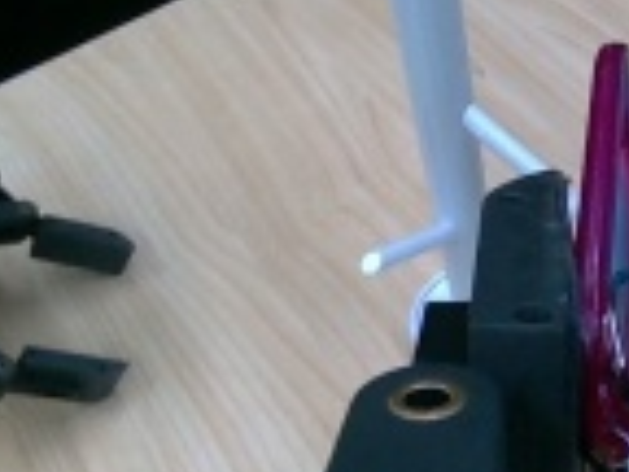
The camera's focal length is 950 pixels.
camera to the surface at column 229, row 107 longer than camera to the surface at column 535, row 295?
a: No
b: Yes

b

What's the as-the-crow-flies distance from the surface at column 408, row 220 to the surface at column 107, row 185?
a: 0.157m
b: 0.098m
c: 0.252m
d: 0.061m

a

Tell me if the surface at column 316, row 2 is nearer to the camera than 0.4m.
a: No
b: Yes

a

